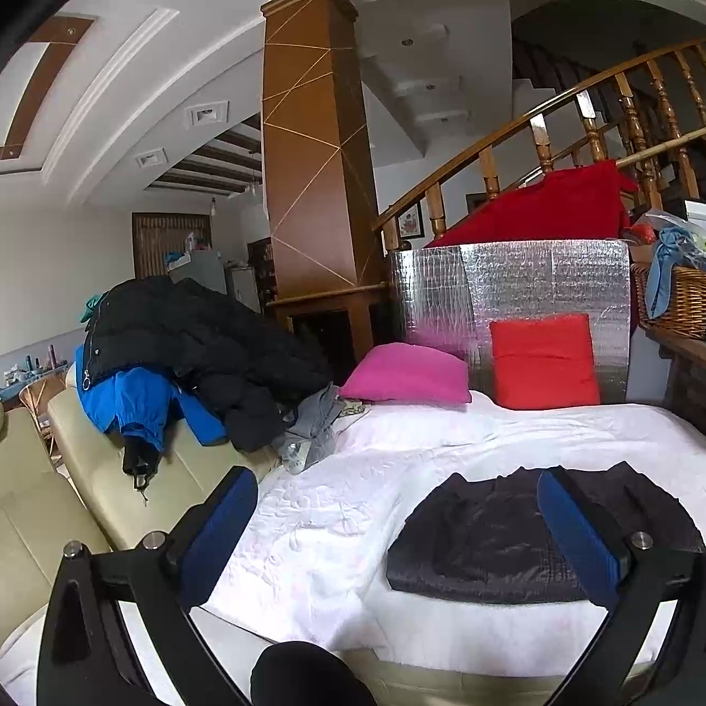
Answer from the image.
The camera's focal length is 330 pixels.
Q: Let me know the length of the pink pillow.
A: It measures roughly 35.5 cm.
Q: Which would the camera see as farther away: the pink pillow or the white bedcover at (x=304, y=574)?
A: The pink pillow is further.
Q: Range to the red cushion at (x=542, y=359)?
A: 112.7 cm, roughly.
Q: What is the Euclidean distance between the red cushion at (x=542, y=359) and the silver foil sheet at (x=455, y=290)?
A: About 43.9 cm, straight-line.
